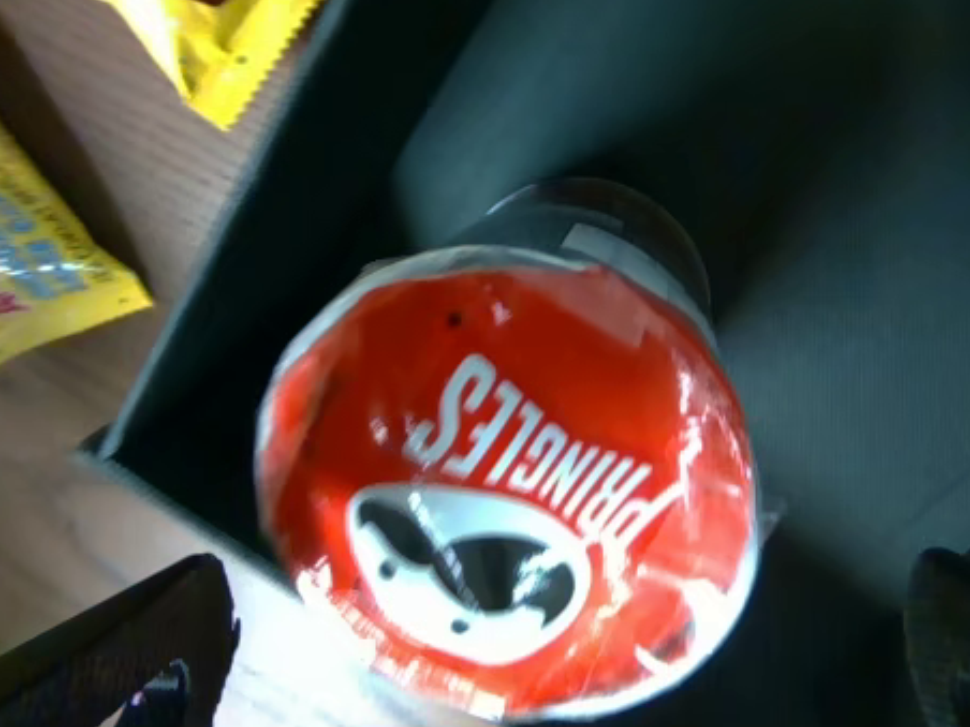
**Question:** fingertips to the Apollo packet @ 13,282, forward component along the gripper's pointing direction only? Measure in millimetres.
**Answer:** 97 millimetres from the fingertips.

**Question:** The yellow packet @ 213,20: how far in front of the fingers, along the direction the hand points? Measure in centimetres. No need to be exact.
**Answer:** 10 centimetres or so.

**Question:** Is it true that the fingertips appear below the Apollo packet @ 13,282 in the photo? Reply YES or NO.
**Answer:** YES.

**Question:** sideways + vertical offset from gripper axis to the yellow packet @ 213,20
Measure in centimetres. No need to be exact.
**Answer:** Shift 8 centimetres left and 7 centimetres up.

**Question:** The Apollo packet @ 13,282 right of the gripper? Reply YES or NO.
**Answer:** NO

